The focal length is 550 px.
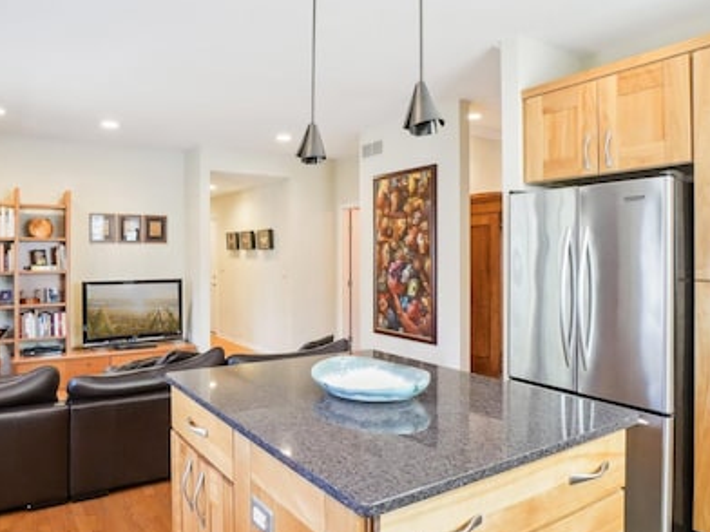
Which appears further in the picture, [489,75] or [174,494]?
[489,75]

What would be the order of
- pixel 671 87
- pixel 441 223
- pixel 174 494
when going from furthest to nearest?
pixel 441 223 → pixel 671 87 → pixel 174 494

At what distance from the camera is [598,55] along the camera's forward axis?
3381 millimetres

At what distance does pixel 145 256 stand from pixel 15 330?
154 centimetres

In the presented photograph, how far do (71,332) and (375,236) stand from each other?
338 cm

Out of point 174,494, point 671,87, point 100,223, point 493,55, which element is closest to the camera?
point 174,494

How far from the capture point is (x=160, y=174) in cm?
639

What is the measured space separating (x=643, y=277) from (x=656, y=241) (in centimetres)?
17

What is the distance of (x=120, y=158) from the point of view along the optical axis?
20.2 feet

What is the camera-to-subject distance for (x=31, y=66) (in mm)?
3486

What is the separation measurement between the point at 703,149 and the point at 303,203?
4.95 m

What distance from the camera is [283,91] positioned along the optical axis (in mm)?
4145

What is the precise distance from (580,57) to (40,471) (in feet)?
12.8

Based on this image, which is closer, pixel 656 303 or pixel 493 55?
pixel 656 303

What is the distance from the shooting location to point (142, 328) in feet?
19.9

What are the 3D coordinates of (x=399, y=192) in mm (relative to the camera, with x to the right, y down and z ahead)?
(403, -679, 5058)

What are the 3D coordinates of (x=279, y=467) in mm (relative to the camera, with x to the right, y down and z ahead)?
(-188, 500, 1378)

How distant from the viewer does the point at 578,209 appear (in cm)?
271

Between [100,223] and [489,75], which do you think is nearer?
[489,75]

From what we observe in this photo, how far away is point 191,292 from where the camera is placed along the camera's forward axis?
6.38m

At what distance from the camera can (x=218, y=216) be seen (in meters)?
9.14

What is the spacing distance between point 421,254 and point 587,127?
217 centimetres

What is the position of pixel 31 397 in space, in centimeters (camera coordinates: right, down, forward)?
(-167, 68, 283)
